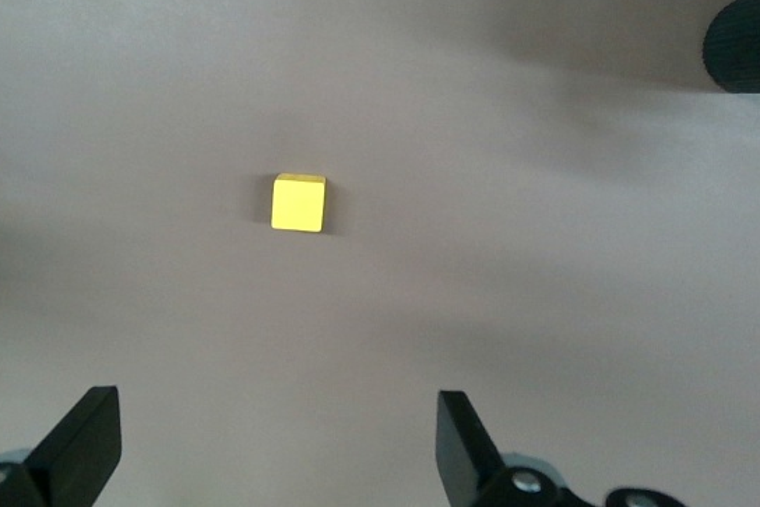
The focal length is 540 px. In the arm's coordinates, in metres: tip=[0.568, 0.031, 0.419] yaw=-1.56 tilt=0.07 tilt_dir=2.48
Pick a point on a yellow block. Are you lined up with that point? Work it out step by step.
Yellow block: at (298, 194)
Going straight down, the gripper lands at: (319, 205)
Offset right in the image ≈ -0.021 m
Offset up in the image ≈ 0.010 m
Image right, in the arm's axes = (cos(yaw), sin(yaw)) = (cos(-1.56), sin(-1.56)) = (0.011, -1.000)
Image up, in the arm's axes = (-sin(yaw), cos(yaw)) = (1.000, 0.011)
Move = offset right · image right + offset up · image up = -0.021 · (0.011, -1.000) + 0.010 · (1.000, 0.011) = (0.010, 0.021) m
Goal = tip + move = (0.568, 0.031) + (0.010, 0.021) = (0.578, 0.052) m
Length of the move = √(0.010² + 0.021²) = 0.023 m
Lined up (within 0.02 m)? 0.023 ≥ 0.02, so no
